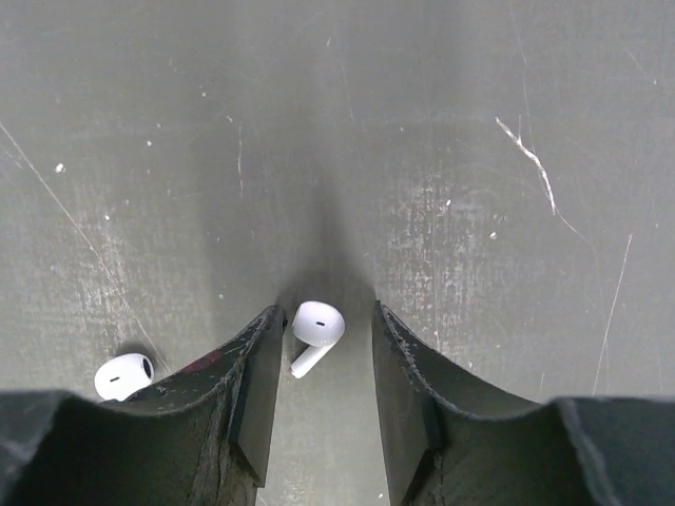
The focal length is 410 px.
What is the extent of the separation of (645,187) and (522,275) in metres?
0.054

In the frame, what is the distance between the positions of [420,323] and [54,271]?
0.131 m

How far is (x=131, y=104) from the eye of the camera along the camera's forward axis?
0.128 meters

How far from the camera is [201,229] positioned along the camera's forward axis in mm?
140

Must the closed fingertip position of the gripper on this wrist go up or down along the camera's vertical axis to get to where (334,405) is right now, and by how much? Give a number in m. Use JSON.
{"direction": "down", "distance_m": 0.039}

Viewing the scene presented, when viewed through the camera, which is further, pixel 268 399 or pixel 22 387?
pixel 22 387

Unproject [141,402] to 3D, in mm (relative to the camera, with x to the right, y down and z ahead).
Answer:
(-31, 23, 66)

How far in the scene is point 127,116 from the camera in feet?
0.422

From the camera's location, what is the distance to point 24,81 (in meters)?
0.124

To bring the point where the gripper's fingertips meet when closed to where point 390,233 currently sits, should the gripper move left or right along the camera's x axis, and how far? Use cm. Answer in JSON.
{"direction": "right", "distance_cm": 2.3}

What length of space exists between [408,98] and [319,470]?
14.9 centimetres

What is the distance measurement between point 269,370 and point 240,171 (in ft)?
0.212

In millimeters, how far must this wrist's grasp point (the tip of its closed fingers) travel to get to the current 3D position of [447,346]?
50

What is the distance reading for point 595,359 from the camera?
167 millimetres

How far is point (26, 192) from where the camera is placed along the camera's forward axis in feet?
0.434

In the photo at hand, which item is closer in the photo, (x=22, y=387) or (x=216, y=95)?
(x=216, y=95)

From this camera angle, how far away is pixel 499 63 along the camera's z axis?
13.3cm

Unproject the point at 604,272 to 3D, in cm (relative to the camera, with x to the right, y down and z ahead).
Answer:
(10.2, 0.6, 15.7)

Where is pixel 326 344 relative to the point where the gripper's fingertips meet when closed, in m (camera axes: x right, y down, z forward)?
(0.000, 0.011, -0.003)

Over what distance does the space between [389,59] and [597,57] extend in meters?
0.069

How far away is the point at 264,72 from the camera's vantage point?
0.128 metres

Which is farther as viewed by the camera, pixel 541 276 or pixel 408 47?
pixel 541 276

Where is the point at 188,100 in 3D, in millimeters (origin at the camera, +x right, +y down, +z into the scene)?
(-47, -49, 129)

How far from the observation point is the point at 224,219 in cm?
14.0

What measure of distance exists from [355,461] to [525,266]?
105 millimetres
